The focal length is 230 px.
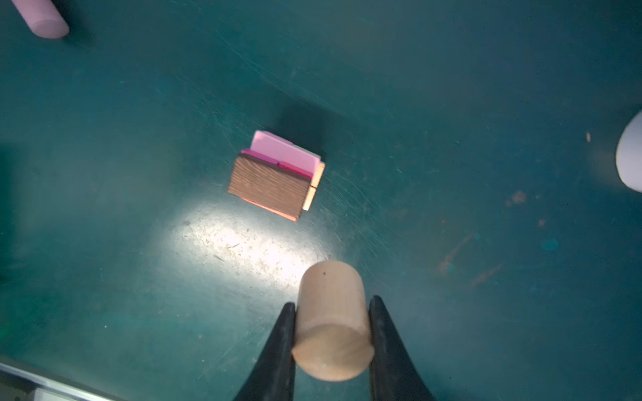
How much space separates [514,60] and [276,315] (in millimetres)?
369

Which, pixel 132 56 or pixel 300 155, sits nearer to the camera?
pixel 300 155

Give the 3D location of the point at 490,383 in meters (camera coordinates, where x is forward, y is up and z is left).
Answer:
(0.296, -0.245, -0.219)

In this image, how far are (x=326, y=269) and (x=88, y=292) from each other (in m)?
0.349

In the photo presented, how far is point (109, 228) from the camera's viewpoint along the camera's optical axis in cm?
25.9

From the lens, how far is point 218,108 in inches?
9.22

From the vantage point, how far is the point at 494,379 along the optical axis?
29.5cm

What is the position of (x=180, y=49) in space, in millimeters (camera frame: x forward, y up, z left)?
(224, 126, 142)

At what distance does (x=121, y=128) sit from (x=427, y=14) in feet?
1.084

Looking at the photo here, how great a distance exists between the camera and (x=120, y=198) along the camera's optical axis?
0.828 feet

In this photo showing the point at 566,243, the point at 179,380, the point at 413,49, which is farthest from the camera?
the point at 179,380

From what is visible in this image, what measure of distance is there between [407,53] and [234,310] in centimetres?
33.3

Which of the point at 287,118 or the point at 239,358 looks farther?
the point at 239,358

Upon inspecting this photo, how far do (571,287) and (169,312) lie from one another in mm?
488

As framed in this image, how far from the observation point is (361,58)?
0.738 feet

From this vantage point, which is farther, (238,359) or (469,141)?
(238,359)

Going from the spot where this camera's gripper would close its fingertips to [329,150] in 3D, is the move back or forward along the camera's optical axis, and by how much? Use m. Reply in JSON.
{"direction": "forward", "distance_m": 0.148}

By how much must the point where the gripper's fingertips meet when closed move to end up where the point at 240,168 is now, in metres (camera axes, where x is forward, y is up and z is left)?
(0.078, 0.062, 0.062)

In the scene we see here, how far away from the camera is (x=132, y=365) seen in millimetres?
293

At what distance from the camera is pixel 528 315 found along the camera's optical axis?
277 millimetres

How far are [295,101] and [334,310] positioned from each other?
0.199 meters

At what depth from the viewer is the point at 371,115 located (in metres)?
0.235

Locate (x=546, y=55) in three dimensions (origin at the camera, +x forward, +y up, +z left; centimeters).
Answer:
(22.3, 11.9, -22.3)

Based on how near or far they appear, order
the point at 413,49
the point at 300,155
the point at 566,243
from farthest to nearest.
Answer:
the point at 566,243, the point at 413,49, the point at 300,155

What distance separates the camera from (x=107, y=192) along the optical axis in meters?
0.251

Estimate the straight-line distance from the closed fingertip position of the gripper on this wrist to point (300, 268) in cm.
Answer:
18.0

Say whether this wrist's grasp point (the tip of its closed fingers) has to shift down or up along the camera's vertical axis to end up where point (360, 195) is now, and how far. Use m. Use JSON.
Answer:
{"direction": "up", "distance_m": 0.039}
